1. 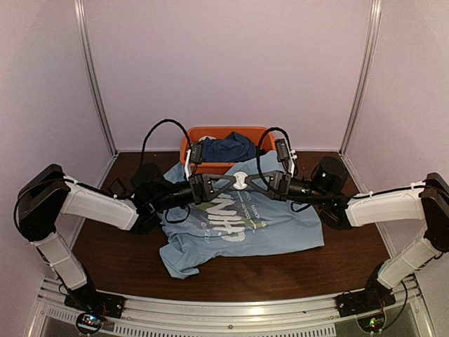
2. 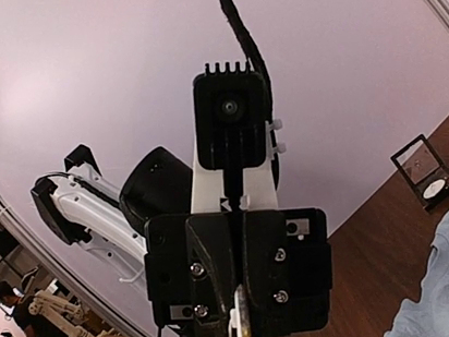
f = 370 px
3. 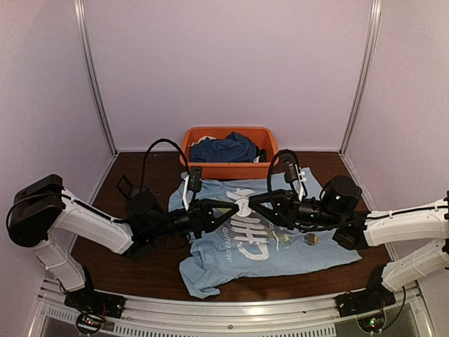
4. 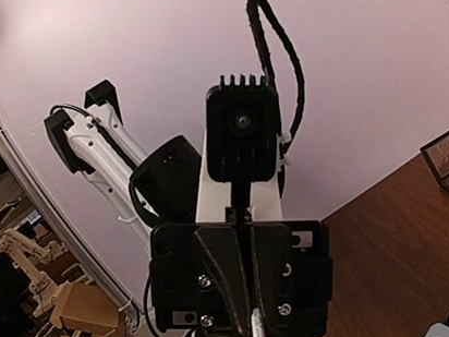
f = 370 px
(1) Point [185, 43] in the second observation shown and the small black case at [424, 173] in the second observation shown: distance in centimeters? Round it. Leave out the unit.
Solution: 50
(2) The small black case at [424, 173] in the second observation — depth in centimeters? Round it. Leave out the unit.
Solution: 56
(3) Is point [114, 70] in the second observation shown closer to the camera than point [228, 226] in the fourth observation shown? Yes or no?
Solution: no
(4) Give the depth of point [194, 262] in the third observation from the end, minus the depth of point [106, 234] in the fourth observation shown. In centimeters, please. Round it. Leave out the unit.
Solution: -60
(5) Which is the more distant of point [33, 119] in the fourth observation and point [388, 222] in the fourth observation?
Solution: point [33, 119] in the fourth observation
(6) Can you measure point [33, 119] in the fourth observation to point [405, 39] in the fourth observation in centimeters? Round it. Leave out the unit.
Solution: 80
